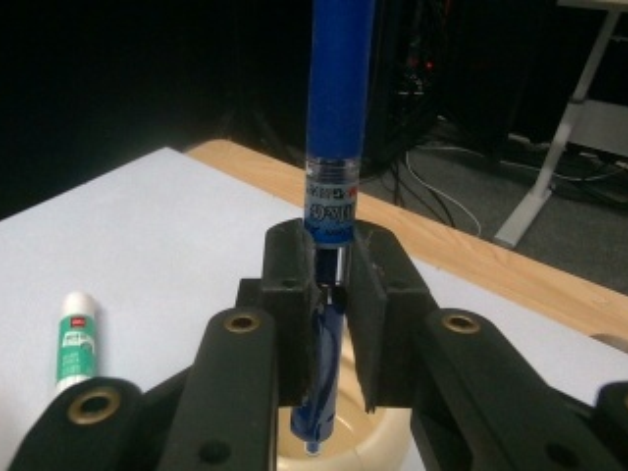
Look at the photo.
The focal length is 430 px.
- What's the camera's distance to the pen @ (338,118)?
- approximately 0.08 meters
- Where along the depth axis is the cream ringed holder @ (366,444), counting from the camera?
- approximately 0.17 meters
- Which sits further from the lens, the spot at (454,181) or the spot at (106,52)?
- the spot at (454,181)
- Which is at a greater distance from the camera, the spot at (587,189) or the spot at (422,124)?
- the spot at (422,124)
